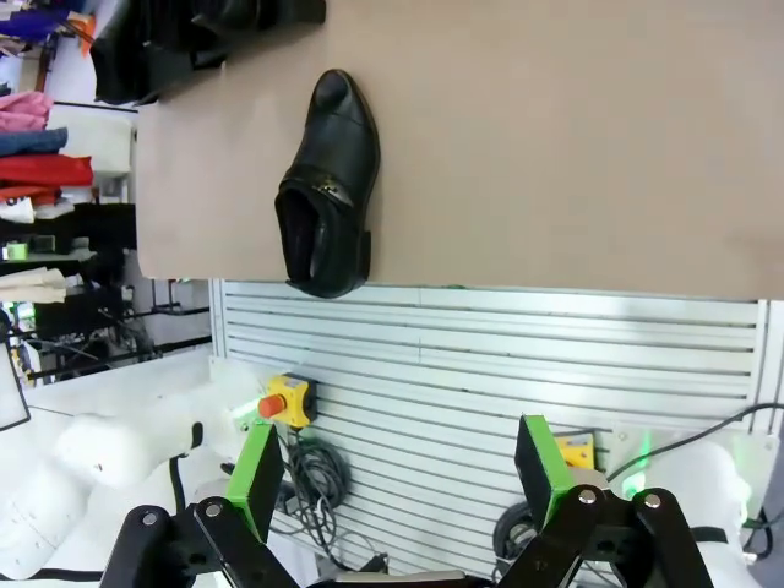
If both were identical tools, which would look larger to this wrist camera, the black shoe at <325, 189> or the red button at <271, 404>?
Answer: the black shoe
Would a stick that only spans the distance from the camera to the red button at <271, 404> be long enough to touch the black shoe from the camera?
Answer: yes
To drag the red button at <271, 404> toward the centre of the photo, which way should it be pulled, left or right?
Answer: right
